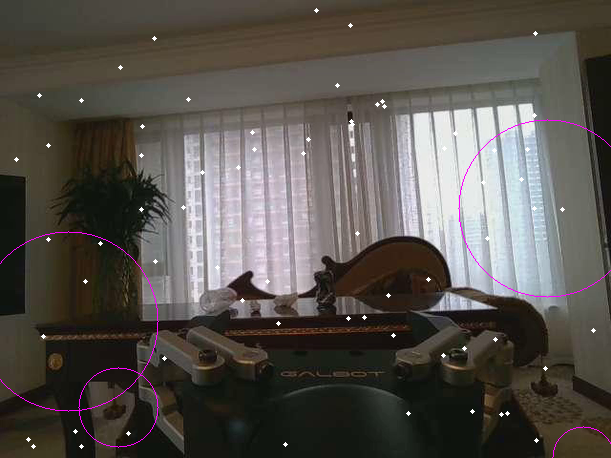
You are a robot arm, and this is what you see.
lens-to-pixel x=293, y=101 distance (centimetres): 311
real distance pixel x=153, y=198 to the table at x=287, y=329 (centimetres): 217
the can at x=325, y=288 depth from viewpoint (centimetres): 108
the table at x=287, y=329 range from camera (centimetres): 91
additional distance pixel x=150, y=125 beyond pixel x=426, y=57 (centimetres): 98
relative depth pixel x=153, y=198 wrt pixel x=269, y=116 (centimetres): -55
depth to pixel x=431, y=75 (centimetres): 272
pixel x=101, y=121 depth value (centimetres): 330
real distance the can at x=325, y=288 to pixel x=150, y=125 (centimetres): 296
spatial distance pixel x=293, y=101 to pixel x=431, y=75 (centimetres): 109
